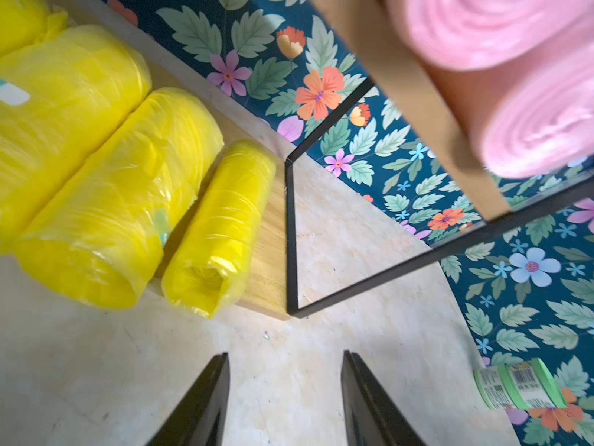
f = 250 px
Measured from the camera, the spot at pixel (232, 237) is 152 millimetres away.
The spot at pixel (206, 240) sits 144 millimetres from the camera.
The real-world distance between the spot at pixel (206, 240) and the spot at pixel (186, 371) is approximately 80 millimetres.
